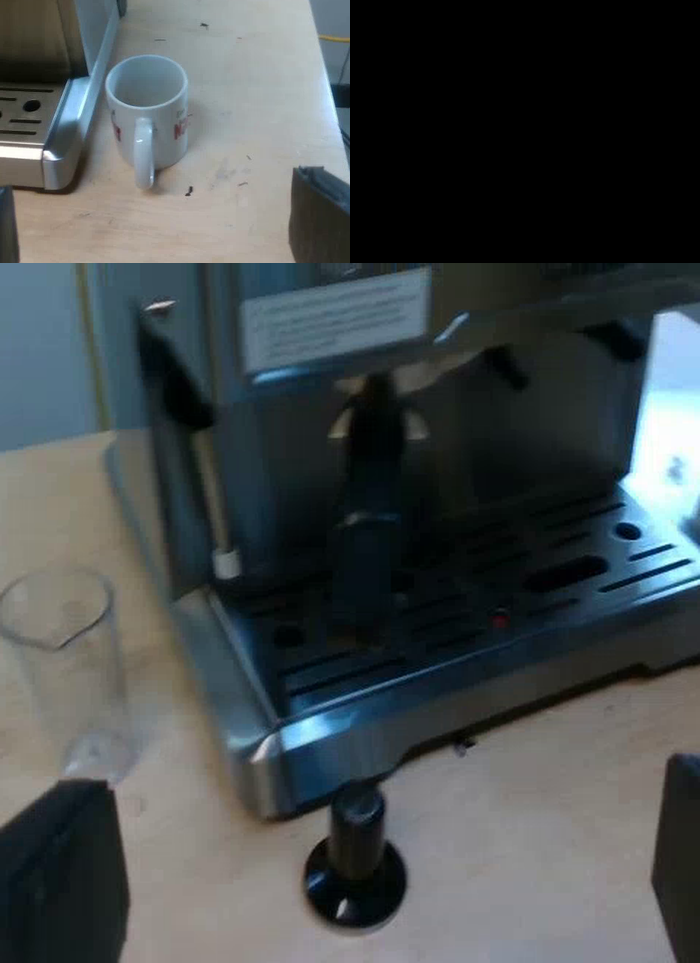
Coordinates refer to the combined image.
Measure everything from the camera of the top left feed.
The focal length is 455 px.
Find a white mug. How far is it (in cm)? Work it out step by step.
Pixel: (148, 113)
Opposite edges: (145, 54), (148, 188)
Apparent size = √((148 - 145)² + (188 - 54)²) = 134 px
Physical size ≈ 13.9 cm
Distance = focal length · physical size / apparent size = 455 · 13.9 / 134 = 47.2 cm
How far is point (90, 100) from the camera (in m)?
0.52
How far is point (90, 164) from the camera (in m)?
0.50
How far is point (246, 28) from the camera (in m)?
0.67
